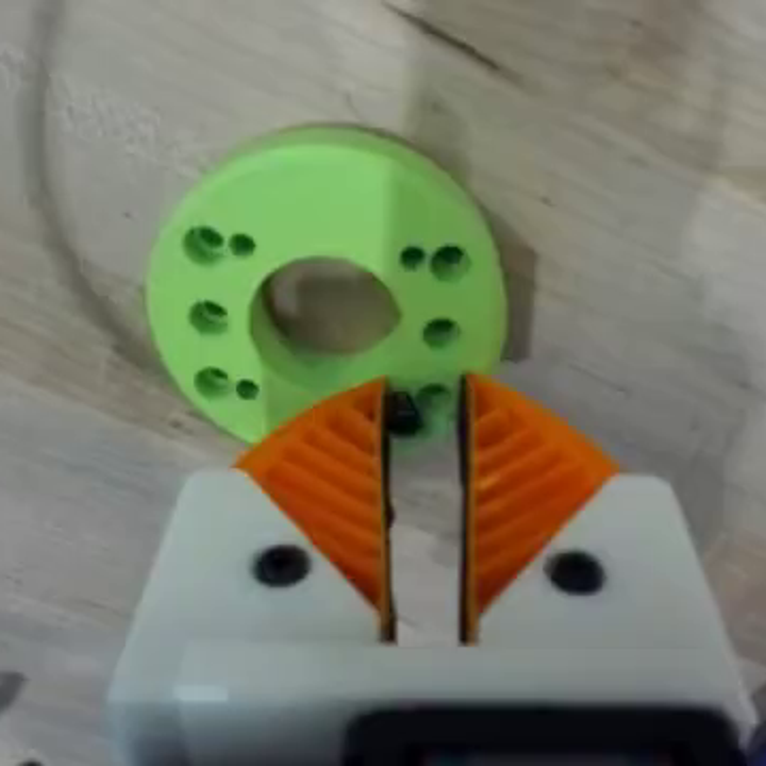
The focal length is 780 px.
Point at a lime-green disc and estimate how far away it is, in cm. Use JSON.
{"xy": [324, 192], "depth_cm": 19.0}
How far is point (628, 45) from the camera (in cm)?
17.7
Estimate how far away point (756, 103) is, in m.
0.182
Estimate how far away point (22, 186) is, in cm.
19.6
